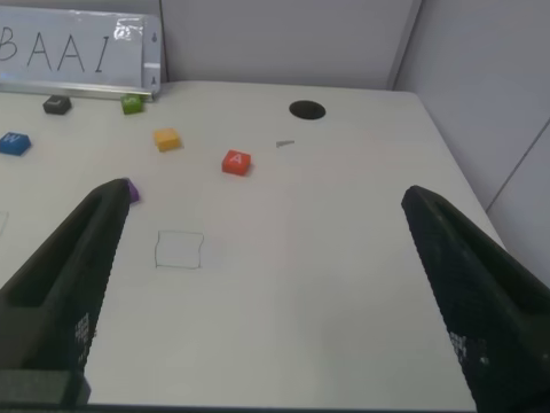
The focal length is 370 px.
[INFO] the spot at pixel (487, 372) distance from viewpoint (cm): 8.8
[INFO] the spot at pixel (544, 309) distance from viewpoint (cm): 8.5
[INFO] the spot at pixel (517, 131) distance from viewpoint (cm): 46.1
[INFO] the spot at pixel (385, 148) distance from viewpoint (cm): 55.7
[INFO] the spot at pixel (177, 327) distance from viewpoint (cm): 32.4
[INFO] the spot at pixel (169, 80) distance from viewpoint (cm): 66.5
